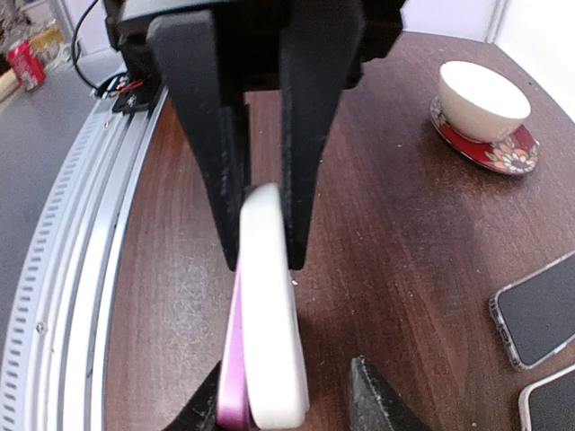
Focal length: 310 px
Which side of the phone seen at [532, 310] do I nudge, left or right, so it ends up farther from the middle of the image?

left

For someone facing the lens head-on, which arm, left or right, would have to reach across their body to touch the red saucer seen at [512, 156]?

right

